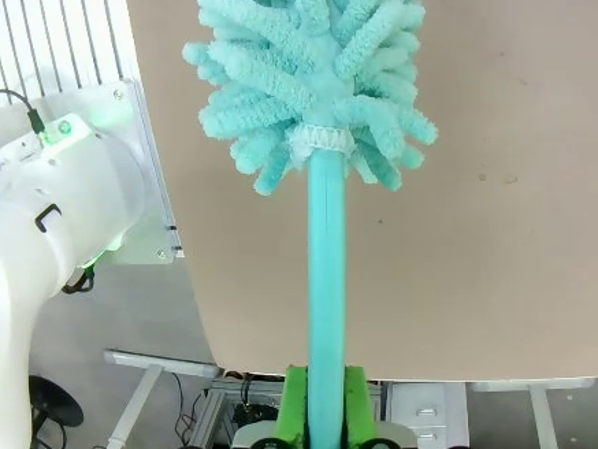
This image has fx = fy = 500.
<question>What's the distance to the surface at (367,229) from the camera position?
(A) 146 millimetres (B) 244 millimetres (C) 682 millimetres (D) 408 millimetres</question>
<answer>D</answer>
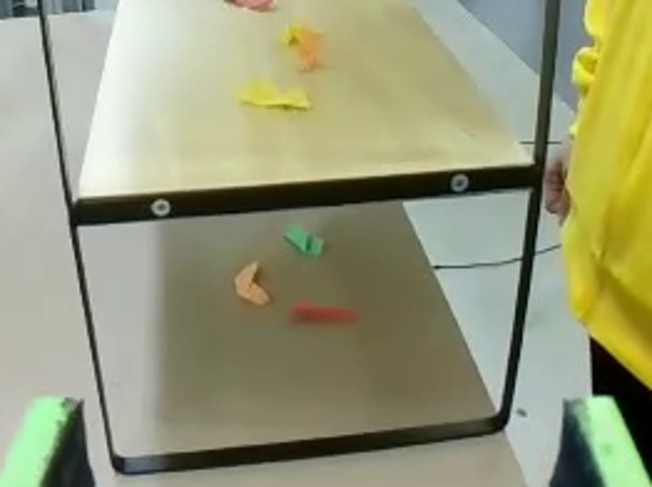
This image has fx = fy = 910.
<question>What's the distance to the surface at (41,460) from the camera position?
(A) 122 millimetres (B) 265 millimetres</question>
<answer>A</answer>
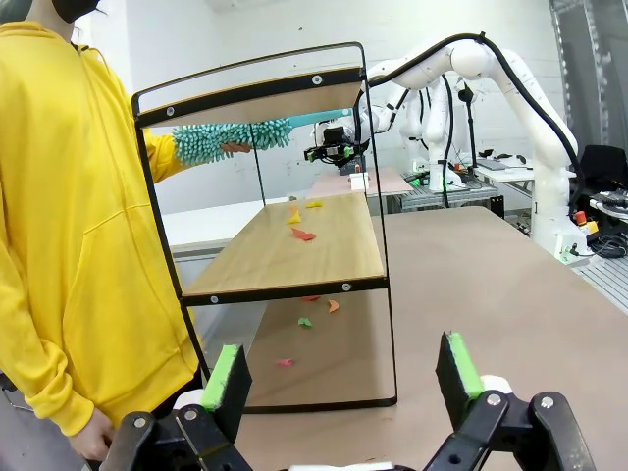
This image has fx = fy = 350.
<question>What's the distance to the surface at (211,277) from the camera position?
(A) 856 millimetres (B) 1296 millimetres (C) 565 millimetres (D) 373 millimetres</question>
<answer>D</answer>
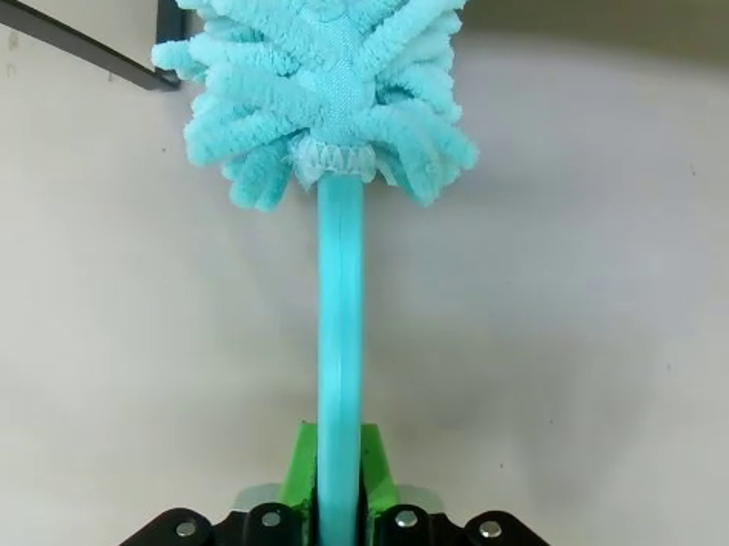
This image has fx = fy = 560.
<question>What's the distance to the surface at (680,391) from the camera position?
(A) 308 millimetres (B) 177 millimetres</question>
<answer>B</answer>
